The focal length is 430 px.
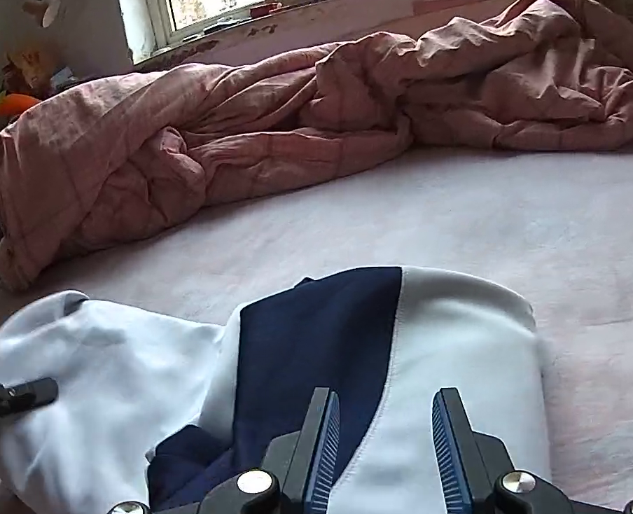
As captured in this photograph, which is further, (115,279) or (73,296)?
(115,279)

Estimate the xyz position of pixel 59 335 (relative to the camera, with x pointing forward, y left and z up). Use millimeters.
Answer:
(302, 212, -58)

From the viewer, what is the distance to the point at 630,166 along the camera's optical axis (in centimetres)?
48.9

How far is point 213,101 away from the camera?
69.3 centimetres

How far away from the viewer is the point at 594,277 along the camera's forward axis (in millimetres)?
310

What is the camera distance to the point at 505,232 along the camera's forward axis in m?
0.413

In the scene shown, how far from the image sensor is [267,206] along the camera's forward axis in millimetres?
626

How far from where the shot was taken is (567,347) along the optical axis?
24.9 centimetres

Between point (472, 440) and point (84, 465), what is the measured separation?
0.742 feet

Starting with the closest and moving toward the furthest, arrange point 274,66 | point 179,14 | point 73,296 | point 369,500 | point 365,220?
point 369,500, point 73,296, point 365,220, point 274,66, point 179,14

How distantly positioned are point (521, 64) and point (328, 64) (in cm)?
33.6

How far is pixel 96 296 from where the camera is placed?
50.5 centimetres

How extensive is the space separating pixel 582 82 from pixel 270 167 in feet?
1.807

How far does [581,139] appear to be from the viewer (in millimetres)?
564

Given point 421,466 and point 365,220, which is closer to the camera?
point 421,466

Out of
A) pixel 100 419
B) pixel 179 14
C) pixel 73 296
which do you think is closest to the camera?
pixel 100 419

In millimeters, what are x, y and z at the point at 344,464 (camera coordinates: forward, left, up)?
(166, -10, -88)

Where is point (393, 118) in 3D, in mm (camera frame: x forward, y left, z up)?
(719, -130, 245)

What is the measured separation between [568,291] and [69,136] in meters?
0.674

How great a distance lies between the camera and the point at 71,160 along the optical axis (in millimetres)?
557

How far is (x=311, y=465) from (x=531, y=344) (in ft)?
0.591

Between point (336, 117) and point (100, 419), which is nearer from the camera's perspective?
point (100, 419)

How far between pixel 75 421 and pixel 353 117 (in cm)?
61.1
